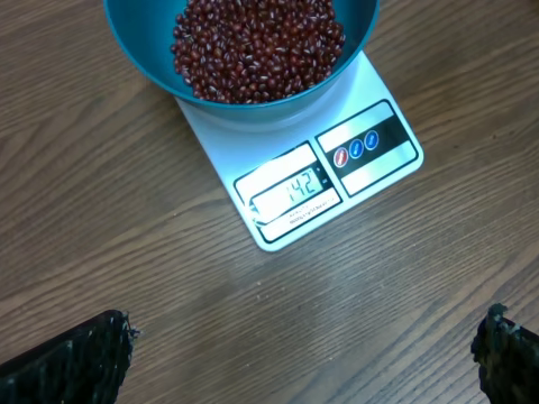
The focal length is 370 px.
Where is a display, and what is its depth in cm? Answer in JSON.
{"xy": [293, 191], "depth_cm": 28.5}
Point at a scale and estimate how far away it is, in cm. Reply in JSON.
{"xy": [301, 164], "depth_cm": 28.7}
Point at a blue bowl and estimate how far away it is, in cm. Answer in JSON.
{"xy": [142, 18], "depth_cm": 24.5}
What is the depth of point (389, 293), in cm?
29.1
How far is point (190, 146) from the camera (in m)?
0.306
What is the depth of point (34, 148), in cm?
30.2
